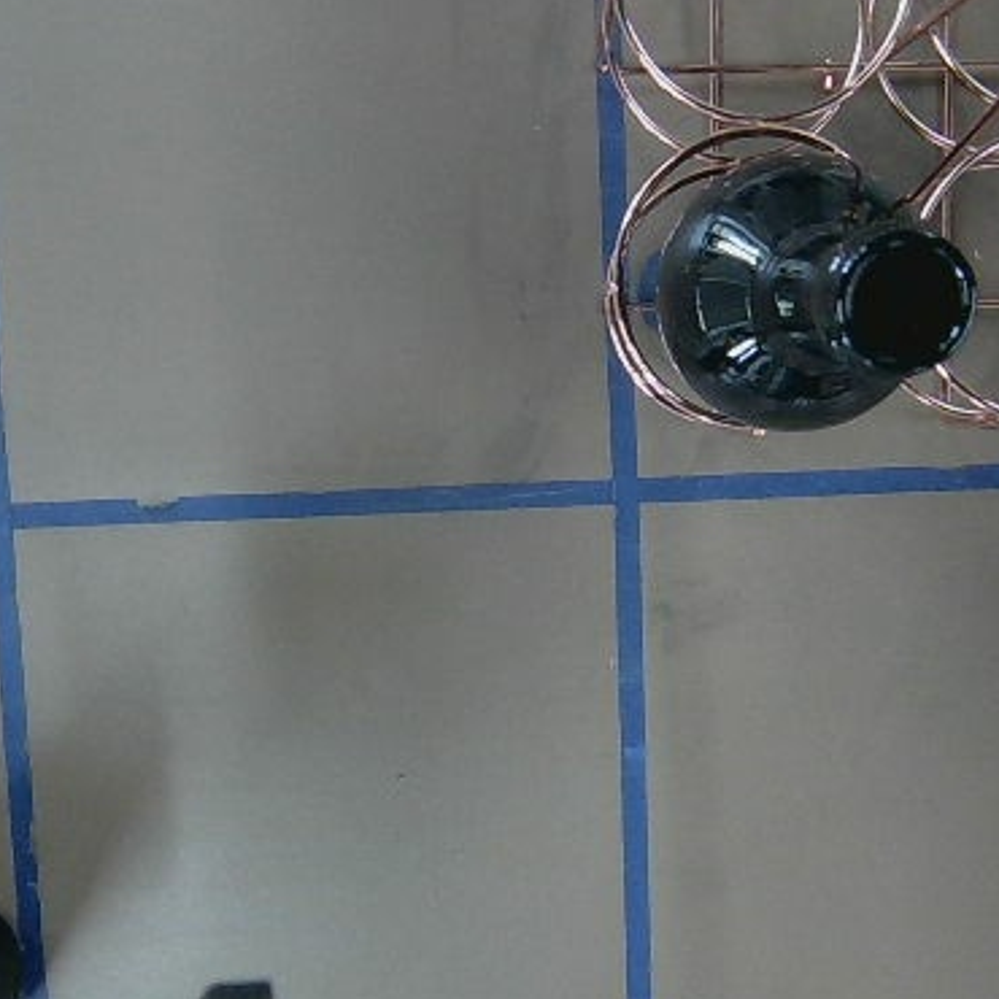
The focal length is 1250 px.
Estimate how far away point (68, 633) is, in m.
0.49
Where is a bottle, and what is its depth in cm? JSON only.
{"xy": [849, 298], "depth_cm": 22.8}
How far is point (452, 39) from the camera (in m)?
0.47
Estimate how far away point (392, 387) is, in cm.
48.0
